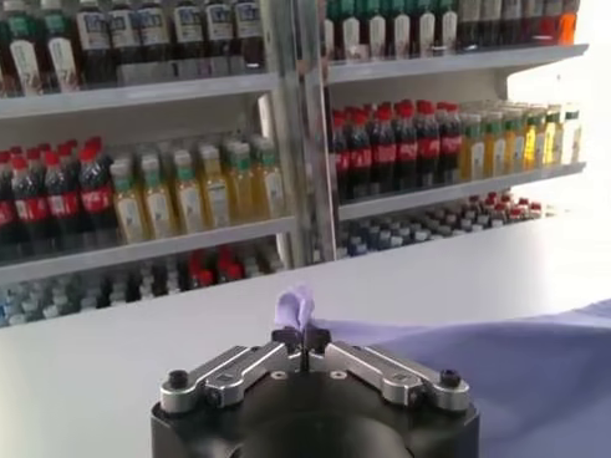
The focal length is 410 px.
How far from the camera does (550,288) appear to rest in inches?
17.44

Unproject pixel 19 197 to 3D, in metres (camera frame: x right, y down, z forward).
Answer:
(-0.637, -0.071, 0.864)

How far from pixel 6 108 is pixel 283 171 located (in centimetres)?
63.1

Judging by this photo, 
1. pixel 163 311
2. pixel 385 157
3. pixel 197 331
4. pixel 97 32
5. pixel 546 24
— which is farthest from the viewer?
pixel 546 24

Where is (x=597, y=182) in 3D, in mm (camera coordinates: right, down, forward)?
(993, -158, 1469)

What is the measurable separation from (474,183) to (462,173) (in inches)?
2.11

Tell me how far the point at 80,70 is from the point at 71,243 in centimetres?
39.6

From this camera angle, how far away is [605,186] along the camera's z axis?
146.1cm

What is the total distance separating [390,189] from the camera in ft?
3.86

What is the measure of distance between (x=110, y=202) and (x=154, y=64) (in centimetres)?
33.3

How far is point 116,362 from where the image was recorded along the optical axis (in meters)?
0.36

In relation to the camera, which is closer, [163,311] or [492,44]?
[163,311]

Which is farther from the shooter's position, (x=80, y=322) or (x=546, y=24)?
(x=546, y=24)

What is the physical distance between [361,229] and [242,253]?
0.39 m

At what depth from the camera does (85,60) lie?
0.89m

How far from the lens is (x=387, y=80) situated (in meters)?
1.45

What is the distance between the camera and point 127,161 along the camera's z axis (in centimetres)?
96.8

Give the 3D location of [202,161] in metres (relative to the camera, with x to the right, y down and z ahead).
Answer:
(-0.258, -0.168, 1.007)

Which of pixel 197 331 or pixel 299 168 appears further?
pixel 299 168

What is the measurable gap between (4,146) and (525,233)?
1.30 metres

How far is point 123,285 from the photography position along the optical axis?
1111 millimetres

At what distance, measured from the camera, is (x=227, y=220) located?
3.379 feet

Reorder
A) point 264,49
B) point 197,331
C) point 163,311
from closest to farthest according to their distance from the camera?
point 197,331
point 163,311
point 264,49
